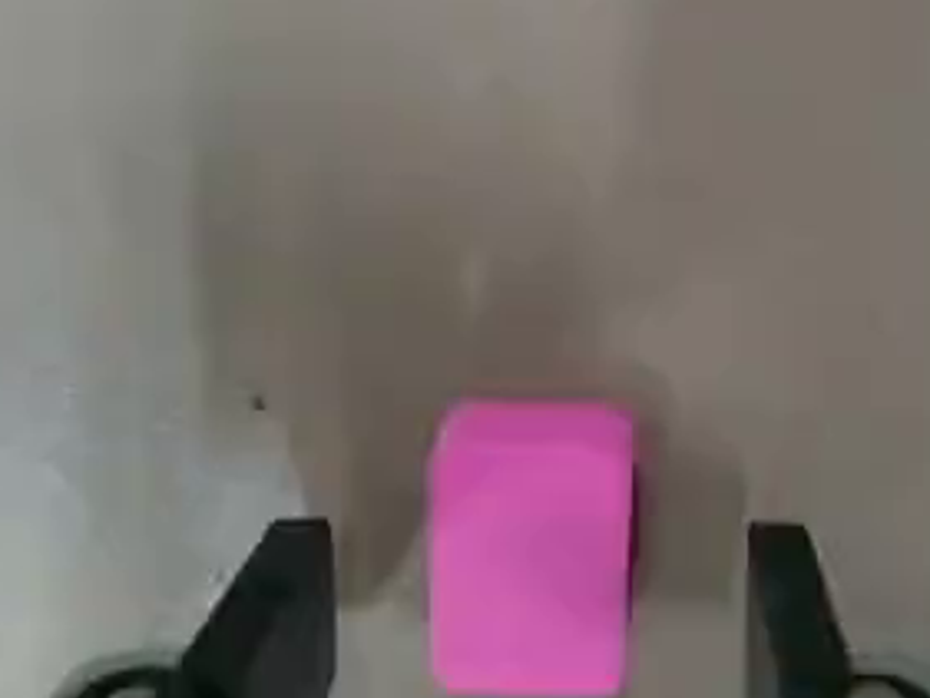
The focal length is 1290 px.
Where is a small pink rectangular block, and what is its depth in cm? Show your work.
Pixel: (527, 478)
Edges: (431, 550), (630, 550)
Size in the image = 630 - 431 = 199 px
Real size ≈ 2.3 cm
Depth = focal length × real size / size in the image = 1290 × 2.3 / 199 = 14.9 cm
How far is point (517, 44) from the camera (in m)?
0.15
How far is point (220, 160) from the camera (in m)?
0.15
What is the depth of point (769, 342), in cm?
15.4
